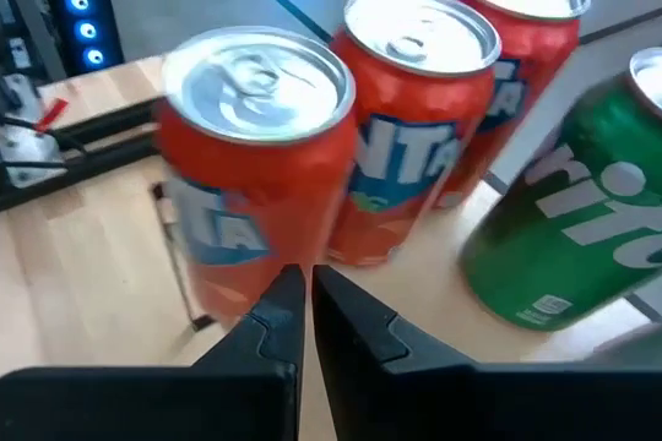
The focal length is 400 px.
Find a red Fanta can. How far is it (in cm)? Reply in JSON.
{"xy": [259, 132], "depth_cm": 10.3}
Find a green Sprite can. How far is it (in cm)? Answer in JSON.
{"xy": [569, 243], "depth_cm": 15.0}
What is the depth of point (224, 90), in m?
0.11
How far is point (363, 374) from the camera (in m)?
0.06
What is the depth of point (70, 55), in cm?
166.1
